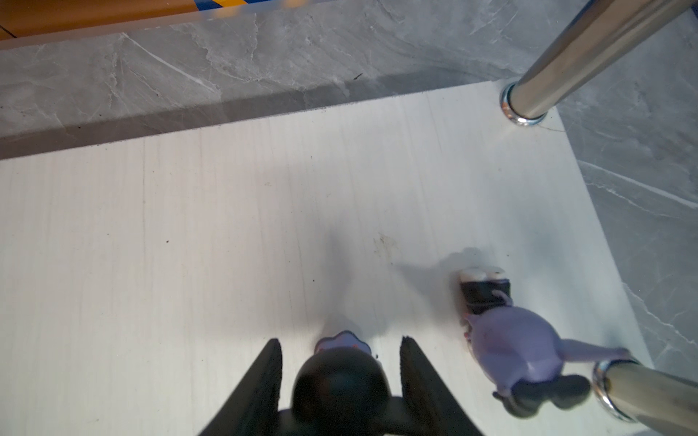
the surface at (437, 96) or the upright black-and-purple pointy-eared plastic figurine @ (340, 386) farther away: surface at (437, 96)
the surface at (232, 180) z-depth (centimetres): 15.0
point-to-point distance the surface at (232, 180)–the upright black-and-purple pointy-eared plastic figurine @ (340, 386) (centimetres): 12.1
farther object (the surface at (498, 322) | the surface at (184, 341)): surface at (184, 341)
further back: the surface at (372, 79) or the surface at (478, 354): surface at (372, 79)
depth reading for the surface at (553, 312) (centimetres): 13.6
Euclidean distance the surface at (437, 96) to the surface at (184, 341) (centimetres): 20.4
